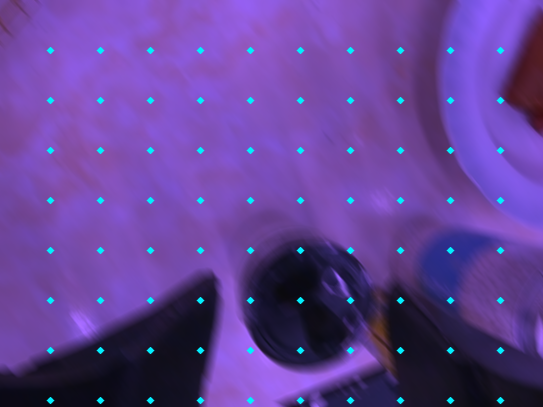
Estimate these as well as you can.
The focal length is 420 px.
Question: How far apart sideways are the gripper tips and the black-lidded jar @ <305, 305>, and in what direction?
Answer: right by 0.4 cm

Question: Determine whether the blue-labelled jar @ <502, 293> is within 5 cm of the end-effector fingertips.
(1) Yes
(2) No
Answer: 2

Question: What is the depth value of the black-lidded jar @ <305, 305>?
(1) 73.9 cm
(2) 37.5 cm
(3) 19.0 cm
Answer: 3

